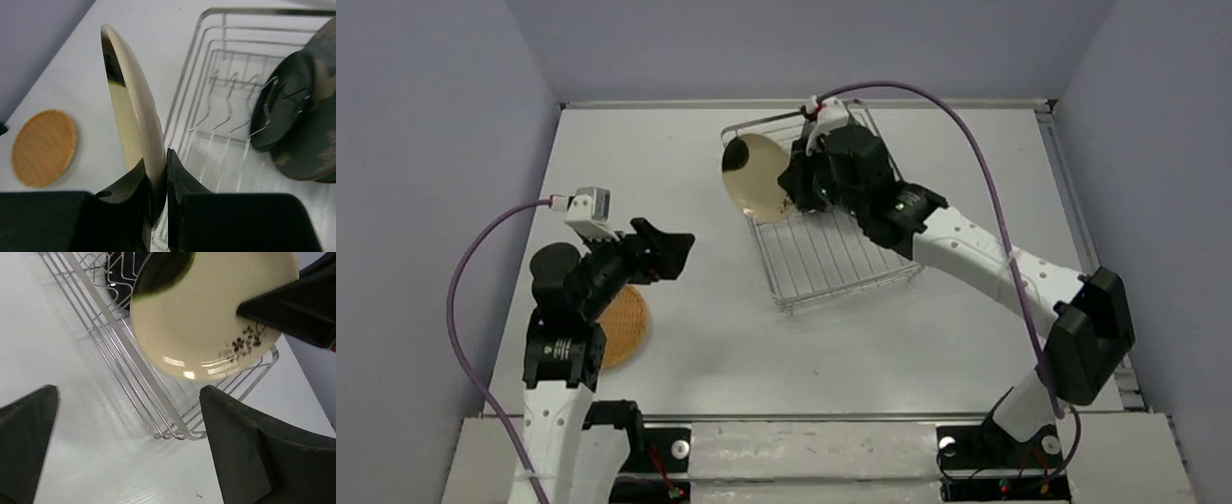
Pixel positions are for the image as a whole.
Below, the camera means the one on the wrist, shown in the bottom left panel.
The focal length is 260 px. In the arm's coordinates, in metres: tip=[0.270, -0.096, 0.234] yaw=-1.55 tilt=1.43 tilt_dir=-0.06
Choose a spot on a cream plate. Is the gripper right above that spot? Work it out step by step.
Cream plate: at (211, 295)
Spot straight below the gripper: (45, 452)
Offset right in the picture ≈ 0.083 m
Offset up in the picture ≈ 0.110 m
Picture right, in the arm's axes = (cos(yaw), sin(yaw)) = (cos(-1.55), sin(-1.55)) = (0.021, -1.000)
Picture up, in the arm's axes = (-sin(yaw), cos(yaw)) = (1.000, 0.021)
Move = offset right × picture right + offset up × picture up = 0.083 × (0.021, -1.000) + 0.110 × (1.000, 0.021) = (0.112, -0.081) m
New position = tip + move = (0.270, -0.096) + (0.112, -0.081) = (0.382, -0.177) m
Length of the move = √(0.112² + (-0.081)²) = 0.138 m
Lined up (within 0.02 m)? 0.138 ≥ 0.02, so no
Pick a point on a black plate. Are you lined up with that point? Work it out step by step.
Black plate: at (123, 261)
Spot straight below the gripper: (45, 452)
Offset right in the picture ≈ 0.062 m
Offset up in the picture ≈ 0.307 m
Picture right, in the arm's axes = (cos(yaw), sin(yaw)) = (cos(-1.55), sin(-1.55)) = (0.021, -1.000)
Picture up, in the arm's axes = (-sin(yaw), cos(yaw)) = (1.000, 0.021)
Move = offset right × picture right + offset up × picture up = 0.062 × (0.021, -1.000) + 0.307 × (1.000, 0.021) = (0.308, -0.056) m
New position = tip + move = (0.270, -0.096) + (0.308, -0.056) = (0.578, -0.152) m
Length of the move = √(0.308² + (-0.056)²) = 0.313 m
Lined up (within 0.02 m)? 0.313 ≥ 0.02, so no
